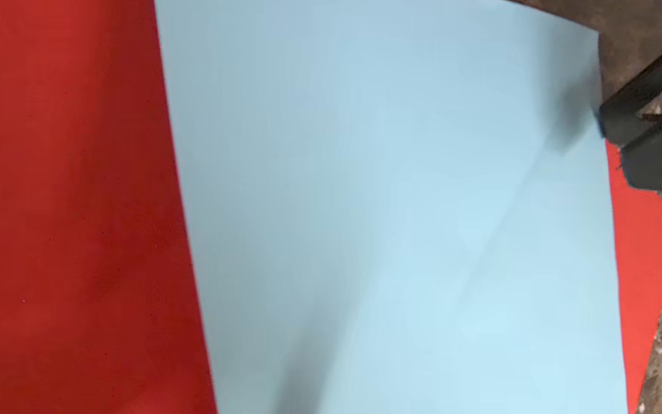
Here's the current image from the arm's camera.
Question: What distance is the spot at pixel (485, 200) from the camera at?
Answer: 0.172 m

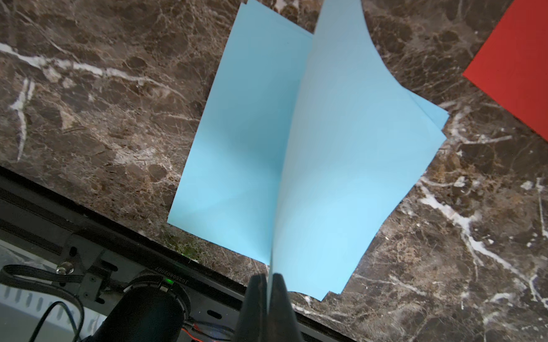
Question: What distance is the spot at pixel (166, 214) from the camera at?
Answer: 0.193 m

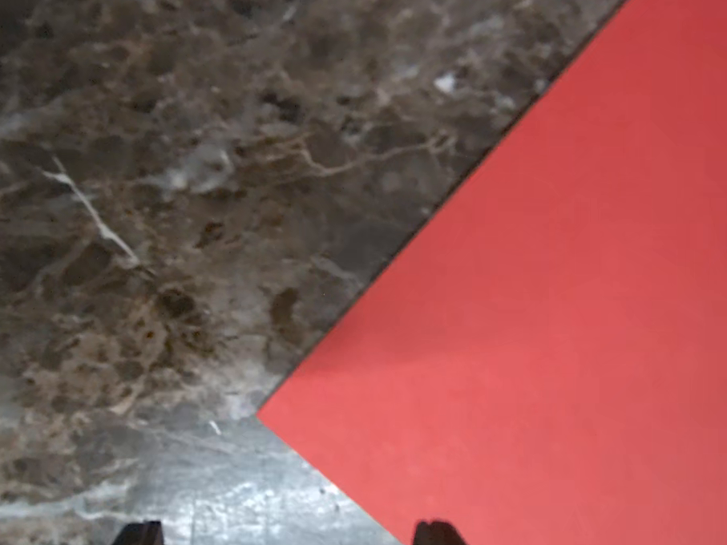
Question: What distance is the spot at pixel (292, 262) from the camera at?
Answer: 0.116 m

